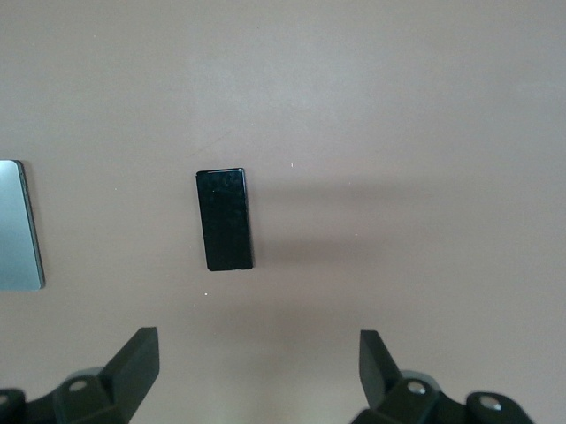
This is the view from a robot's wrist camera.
Work out how the tool tip must move in its own frame to touch the phone seen at (223, 199).
A: left 7.8 centimeters, down 4.0 centimeters, forward 35.7 centimeters
B: right 7.8 centimeters, up 4.0 centimeters, forward 35.7 centimeters
C: left 7.8 centimeters, up 4.0 centimeters, forward 35.7 centimeters
D: right 7.8 centimeters, down 4.0 centimeters, forward 35.7 centimeters
C

